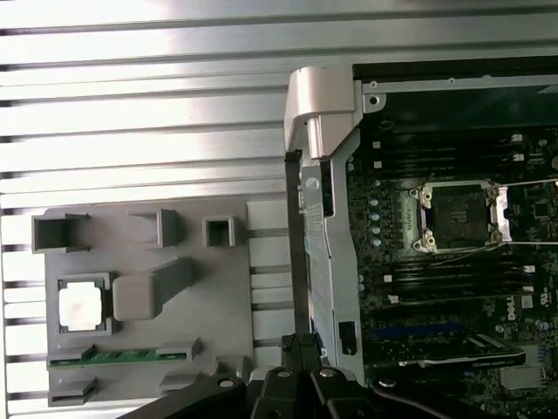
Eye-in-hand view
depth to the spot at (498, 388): 14.2 in
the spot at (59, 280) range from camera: 14.0 in
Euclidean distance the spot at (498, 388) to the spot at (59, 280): 18.6 in
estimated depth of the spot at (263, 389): 3.9 in
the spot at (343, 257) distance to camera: 8.2 in
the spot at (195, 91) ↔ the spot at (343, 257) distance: 10.7 in
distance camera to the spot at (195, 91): 15.1 in
